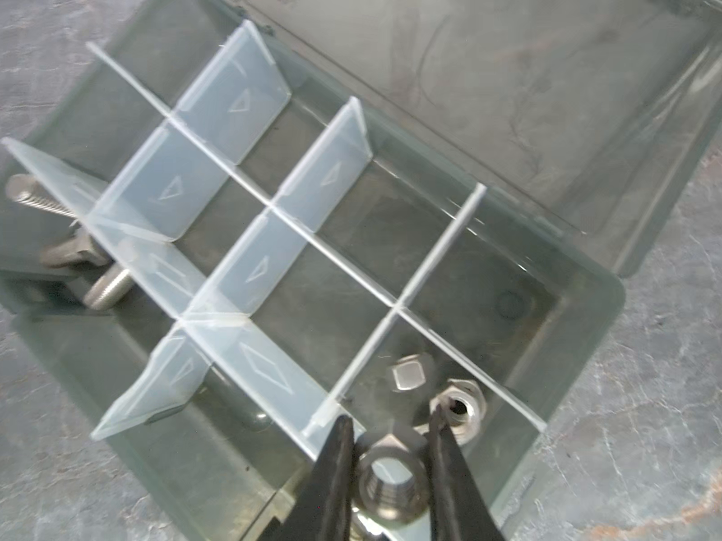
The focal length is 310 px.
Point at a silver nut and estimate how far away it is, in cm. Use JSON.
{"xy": [464, 401], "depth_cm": 15.9}
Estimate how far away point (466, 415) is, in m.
0.159
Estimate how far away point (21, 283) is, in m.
0.175
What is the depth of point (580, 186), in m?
0.187
